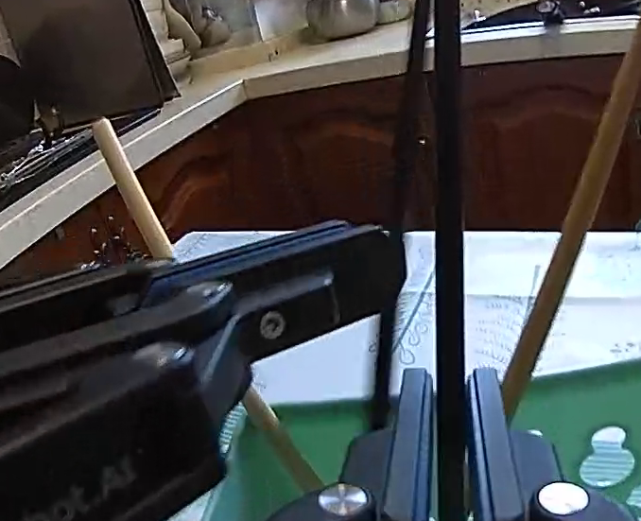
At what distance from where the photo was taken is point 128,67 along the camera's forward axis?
3.204 ft

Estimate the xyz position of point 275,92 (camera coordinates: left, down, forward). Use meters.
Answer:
(0.087, -0.295, 1.000)

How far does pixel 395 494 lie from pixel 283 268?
0.167ft

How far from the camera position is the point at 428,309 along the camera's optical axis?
42.4 centimetres

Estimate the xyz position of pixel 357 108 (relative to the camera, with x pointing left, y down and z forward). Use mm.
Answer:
(-59, -256, 954)

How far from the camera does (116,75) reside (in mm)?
1003

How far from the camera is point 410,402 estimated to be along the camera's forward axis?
11.4 centimetres

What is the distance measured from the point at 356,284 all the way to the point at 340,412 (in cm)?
4.4

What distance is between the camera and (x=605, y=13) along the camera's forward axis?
83.0cm

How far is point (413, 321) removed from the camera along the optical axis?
0.418m

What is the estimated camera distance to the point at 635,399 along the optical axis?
13.0 cm

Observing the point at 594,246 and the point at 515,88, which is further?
the point at 515,88

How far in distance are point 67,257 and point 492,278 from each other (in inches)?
20.88

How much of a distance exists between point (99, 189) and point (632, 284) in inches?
25.41

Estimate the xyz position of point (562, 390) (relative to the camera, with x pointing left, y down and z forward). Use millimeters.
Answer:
(-61, 34, 137)

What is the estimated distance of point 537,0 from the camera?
1188 millimetres

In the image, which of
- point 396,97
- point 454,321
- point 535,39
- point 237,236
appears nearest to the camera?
point 454,321

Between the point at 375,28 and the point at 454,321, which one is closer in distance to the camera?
the point at 454,321

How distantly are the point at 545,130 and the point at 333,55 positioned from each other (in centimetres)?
41.4

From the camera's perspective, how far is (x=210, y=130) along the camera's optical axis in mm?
957

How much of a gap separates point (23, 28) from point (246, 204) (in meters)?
0.645

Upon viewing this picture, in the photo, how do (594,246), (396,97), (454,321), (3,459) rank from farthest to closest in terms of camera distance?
(396,97)
(594,246)
(454,321)
(3,459)

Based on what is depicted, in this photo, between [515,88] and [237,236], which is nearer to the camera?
[237,236]
